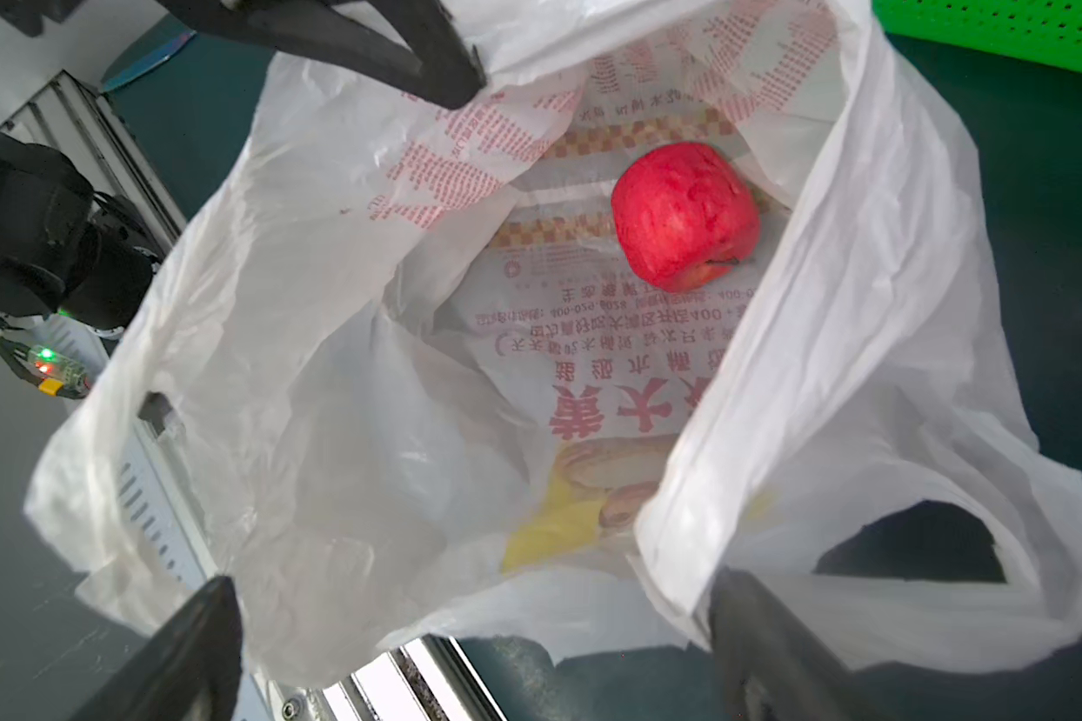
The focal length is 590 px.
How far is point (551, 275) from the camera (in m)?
0.335
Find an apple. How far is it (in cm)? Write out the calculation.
Pixel: (685, 212)
Opposite edges: (652, 151), (715, 278)
Size in pixels = √((715 - 652)² + (278 - 151)²) = 142 px
Real size ≈ 6.8 cm
Depth = focal length × real size / size in pixels = 590 × 6.8 / 142 = 28.3 cm
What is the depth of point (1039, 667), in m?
0.250
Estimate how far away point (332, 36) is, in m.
0.150
